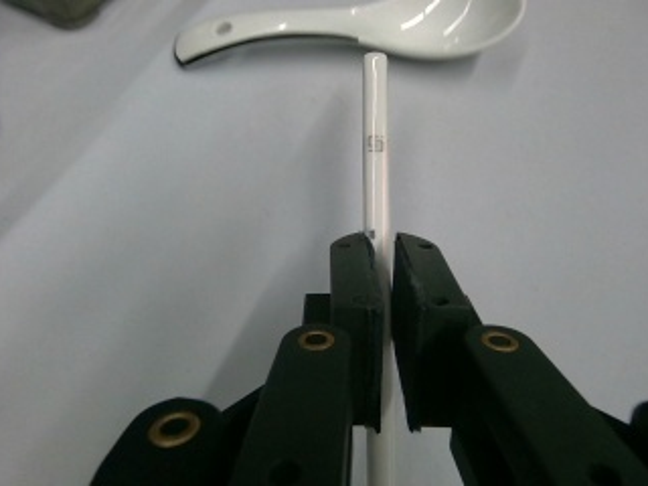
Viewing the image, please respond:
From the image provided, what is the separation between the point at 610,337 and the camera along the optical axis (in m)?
0.135

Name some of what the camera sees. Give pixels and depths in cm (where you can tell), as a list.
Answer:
- white chopstick (375, 152)
- soup spoon (359, 31): 16.8 cm

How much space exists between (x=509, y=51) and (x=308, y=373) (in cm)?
18.1

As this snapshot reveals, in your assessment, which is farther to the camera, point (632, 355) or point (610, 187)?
point (610, 187)

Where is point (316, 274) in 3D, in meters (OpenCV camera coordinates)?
(-0.002, 0.010, 0.136)

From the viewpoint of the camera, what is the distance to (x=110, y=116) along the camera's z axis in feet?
0.511

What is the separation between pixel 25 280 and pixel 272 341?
7.3 cm

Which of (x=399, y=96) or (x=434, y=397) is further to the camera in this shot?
(x=399, y=96)

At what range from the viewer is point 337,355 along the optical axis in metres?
0.065

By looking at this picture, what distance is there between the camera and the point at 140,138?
0.153m

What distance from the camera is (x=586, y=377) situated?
0.129 meters

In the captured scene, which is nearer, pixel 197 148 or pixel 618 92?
pixel 197 148

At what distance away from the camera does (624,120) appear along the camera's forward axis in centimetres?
17.5

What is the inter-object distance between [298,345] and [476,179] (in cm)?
11.4

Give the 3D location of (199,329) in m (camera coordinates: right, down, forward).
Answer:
(-0.035, 0.025, 0.127)

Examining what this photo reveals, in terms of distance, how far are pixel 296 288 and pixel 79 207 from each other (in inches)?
2.87

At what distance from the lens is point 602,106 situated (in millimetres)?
177

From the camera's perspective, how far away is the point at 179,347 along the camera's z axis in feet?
0.408
